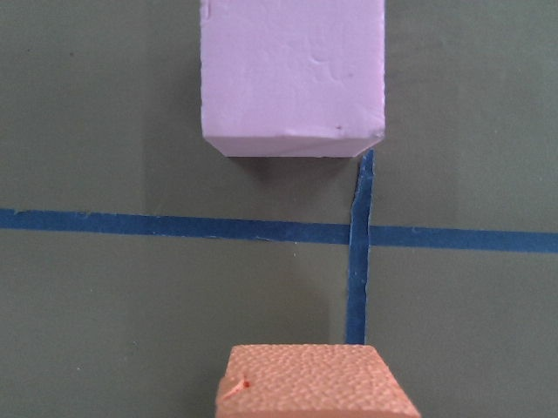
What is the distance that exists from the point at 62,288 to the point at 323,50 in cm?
16.4

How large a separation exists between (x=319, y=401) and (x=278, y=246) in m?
0.09

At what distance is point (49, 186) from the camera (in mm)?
197

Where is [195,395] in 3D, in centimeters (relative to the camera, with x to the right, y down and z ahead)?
(-4.1, 9.1, 19.9)

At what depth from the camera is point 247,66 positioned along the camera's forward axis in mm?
138

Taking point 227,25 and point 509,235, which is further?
point 509,235

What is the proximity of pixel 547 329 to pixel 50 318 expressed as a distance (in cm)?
24.5

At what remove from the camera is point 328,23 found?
13.7 centimetres

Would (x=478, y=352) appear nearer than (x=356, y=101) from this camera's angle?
No

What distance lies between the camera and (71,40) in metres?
0.20

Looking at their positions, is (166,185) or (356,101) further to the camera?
(166,185)

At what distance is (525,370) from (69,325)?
0.741ft

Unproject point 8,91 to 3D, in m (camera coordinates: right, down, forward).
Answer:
(-0.132, -0.058, 0.196)

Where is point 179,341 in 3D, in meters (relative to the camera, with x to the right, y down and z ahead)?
(-0.049, 0.064, 0.198)

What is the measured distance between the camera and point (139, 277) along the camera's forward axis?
7.77 inches

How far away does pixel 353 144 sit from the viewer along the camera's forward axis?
0.15m

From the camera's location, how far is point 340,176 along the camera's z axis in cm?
19.7

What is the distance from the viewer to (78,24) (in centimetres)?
19.5

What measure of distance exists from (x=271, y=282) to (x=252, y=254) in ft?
0.05

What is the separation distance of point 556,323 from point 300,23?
187 millimetres

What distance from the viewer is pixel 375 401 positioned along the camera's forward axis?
110mm
